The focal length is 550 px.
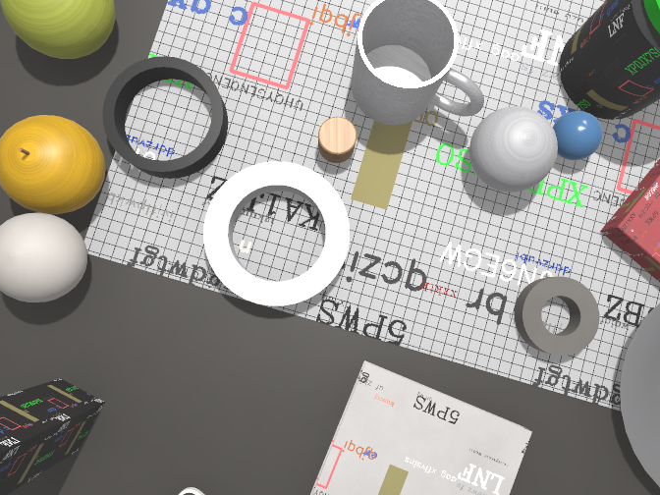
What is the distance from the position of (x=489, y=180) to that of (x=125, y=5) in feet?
1.107

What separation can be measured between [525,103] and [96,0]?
1.155 feet

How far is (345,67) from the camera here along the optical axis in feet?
1.530

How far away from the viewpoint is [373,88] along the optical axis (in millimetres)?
404

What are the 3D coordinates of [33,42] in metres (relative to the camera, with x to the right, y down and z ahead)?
(-0.221, -0.153, 0.415)

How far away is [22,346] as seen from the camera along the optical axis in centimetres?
44.0

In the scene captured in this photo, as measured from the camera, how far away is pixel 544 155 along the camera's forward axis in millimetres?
399

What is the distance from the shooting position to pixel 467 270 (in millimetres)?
452

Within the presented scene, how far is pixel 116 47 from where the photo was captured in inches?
18.29

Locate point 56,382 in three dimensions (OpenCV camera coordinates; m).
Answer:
(-0.209, 0.103, 0.425)

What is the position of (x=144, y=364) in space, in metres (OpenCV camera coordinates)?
(-0.147, 0.094, 0.440)

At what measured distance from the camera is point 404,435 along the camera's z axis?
0.425 m

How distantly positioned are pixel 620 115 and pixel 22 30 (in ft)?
1.551

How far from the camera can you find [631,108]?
1.421ft

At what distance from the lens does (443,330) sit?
0.447m

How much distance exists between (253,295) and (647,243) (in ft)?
1.031
